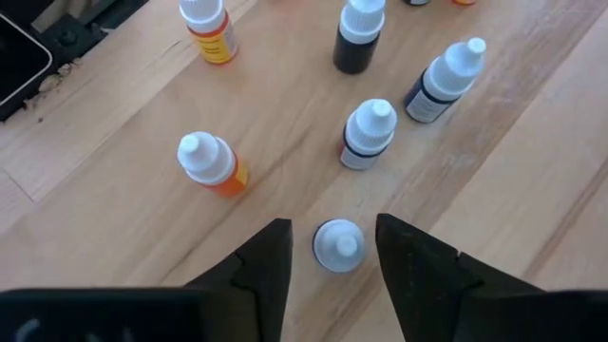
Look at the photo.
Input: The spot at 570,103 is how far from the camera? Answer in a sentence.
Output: That's 151 mm.
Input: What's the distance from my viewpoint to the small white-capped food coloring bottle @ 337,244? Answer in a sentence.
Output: That's 92 mm.
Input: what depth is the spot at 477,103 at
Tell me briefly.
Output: Approximately 151 mm.
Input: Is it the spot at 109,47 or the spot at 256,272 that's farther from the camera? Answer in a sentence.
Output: The spot at 109,47 is the more distant one.
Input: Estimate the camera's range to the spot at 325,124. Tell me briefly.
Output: Close to 148 mm.
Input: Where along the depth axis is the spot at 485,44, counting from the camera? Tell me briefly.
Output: Approximately 159 mm.
